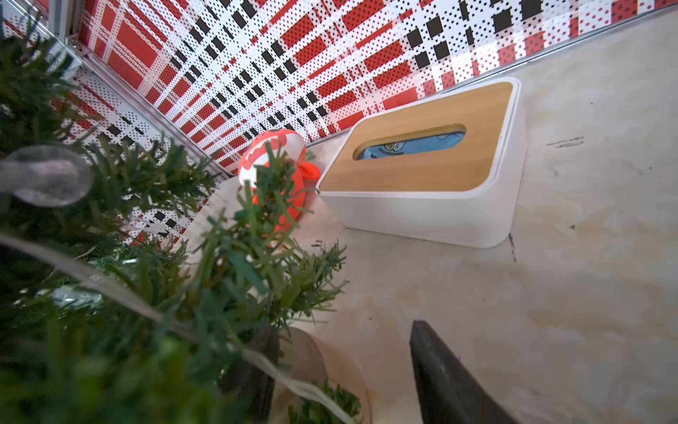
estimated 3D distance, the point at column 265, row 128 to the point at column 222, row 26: 215 millimetres
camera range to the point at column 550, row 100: 235 millimetres
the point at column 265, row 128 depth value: 616 millimetres
